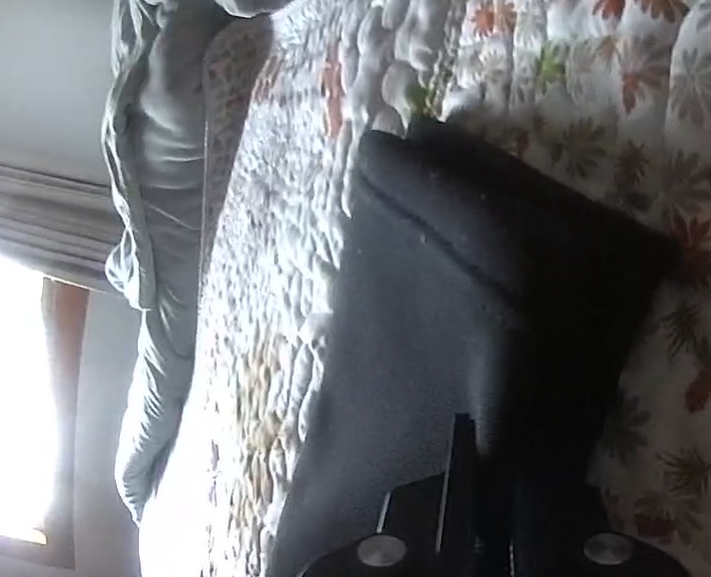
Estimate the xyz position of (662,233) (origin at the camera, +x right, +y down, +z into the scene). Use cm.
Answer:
(5.6, -1.0, 10.3)

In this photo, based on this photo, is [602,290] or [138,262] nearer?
[602,290]

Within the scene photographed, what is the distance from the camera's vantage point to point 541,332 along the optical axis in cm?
10.7

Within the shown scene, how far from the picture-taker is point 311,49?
0.418m

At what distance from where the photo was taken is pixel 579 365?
0.107m

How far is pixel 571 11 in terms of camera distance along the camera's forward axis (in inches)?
5.31

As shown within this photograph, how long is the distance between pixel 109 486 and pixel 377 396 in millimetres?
2575

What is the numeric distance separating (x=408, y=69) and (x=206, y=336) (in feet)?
2.088

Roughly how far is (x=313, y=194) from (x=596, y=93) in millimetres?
193

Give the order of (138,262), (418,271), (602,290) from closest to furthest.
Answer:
(602,290), (418,271), (138,262)

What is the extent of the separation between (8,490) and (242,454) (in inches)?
103.31

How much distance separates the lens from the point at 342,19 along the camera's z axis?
330 mm

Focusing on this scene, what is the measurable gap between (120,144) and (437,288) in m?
0.818

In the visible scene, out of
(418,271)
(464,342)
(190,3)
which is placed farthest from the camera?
(190,3)

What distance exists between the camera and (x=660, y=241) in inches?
4.00

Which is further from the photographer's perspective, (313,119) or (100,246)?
(100,246)

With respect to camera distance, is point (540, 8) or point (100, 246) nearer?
point (540, 8)

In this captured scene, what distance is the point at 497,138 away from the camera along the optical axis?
16.4 centimetres

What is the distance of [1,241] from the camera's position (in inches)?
75.67

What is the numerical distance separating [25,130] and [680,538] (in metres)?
2.297

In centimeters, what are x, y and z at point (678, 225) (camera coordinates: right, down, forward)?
(5.9, -1.2, 10.1)

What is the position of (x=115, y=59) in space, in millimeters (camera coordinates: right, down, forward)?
(-447, -395, 989)

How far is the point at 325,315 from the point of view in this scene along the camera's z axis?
0.263 meters
